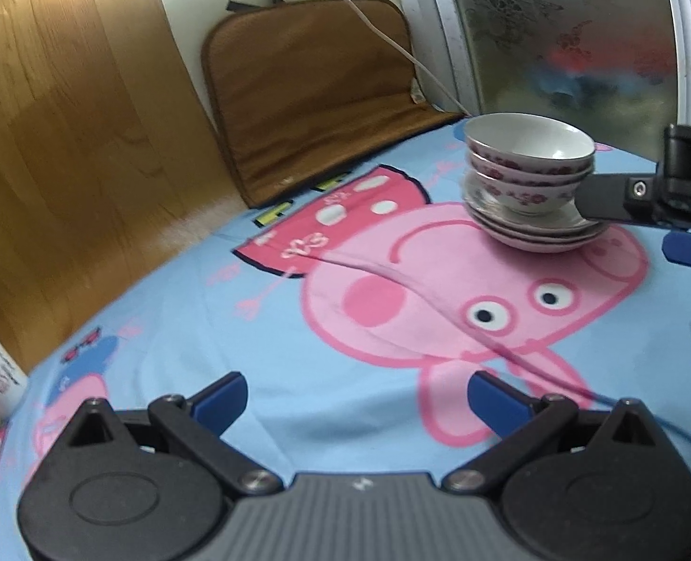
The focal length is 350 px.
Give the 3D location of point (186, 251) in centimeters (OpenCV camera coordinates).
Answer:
(-21.7, -4.0, 44.4)

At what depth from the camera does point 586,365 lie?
14.9 cm

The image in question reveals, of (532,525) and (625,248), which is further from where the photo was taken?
(625,248)

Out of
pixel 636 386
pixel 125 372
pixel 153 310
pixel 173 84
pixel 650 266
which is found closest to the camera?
pixel 636 386

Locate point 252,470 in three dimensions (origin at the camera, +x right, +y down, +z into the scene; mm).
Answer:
(-20, 39, 63)

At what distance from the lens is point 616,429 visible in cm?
6.2

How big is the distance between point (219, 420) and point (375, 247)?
19.7 centimetres

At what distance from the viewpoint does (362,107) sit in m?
0.551

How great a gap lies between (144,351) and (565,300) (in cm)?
33.7

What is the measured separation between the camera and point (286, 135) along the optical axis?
19.85 inches

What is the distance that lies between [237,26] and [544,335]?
20.75 inches

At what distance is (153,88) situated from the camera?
0.384 meters

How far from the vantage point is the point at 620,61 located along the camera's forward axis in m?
0.314

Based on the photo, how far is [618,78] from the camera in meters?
0.336

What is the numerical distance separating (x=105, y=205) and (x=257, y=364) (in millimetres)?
384

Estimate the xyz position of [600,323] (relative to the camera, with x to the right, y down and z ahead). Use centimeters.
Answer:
(14.8, 2.4, 16.3)

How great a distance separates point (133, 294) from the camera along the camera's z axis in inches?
15.47

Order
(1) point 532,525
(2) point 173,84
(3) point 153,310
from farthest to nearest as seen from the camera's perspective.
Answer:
1. (2) point 173,84
2. (3) point 153,310
3. (1) point 532,525

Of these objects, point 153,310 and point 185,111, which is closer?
point 153,310

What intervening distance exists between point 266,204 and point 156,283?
0.584ft

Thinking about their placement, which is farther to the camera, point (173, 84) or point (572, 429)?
point (173, 84)

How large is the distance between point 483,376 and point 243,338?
17.7 cm

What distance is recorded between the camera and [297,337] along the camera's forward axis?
22.9 cm
